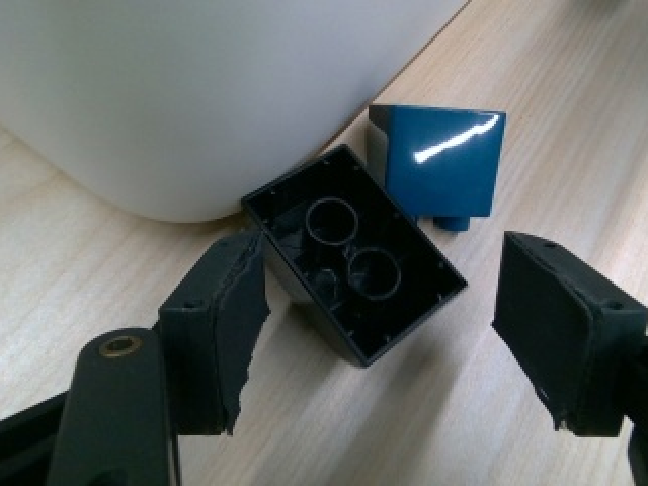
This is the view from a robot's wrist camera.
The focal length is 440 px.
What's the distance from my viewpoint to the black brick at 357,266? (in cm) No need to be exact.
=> Around 9cm
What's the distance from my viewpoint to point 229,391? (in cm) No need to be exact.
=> Around 7cm
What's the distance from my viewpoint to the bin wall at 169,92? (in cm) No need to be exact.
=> Around 7cm
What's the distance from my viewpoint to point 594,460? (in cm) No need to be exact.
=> Around 11cm
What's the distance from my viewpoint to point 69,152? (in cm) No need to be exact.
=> Around 10cm
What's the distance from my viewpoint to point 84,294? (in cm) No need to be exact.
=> Around 11cm
